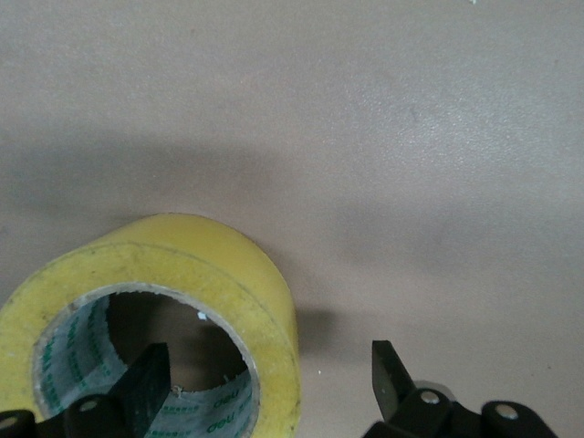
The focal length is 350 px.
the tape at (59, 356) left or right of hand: Left.
